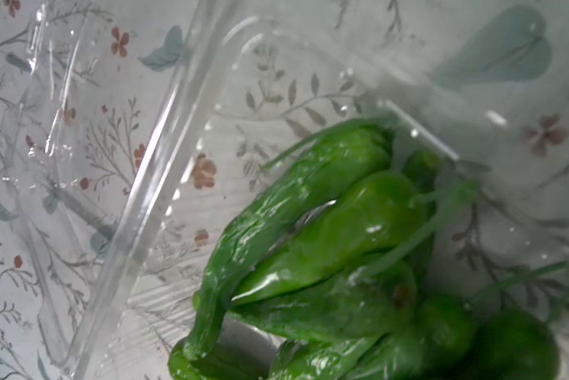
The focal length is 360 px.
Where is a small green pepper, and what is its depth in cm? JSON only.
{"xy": [377, 213], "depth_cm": 10.2}
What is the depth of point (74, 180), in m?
0.203
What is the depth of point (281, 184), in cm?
11.8
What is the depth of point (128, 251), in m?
0.197
